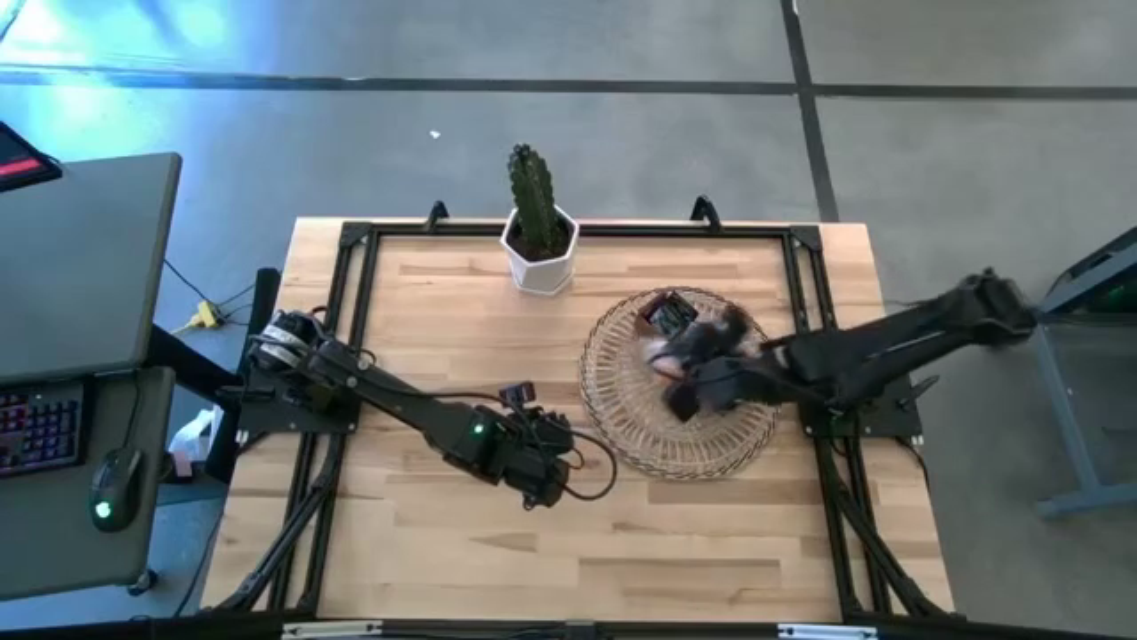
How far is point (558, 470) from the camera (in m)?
0.715
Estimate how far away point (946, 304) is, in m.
0.673
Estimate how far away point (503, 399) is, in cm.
85.2
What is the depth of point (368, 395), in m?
0.649
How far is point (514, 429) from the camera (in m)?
0.720
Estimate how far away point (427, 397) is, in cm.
67.6
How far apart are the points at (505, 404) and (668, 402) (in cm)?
24.2
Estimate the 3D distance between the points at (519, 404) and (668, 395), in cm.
21.8
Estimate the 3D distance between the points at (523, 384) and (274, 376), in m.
0.333
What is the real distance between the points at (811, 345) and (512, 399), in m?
0.420
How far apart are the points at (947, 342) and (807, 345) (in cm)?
21.3
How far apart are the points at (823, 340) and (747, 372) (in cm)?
11.4
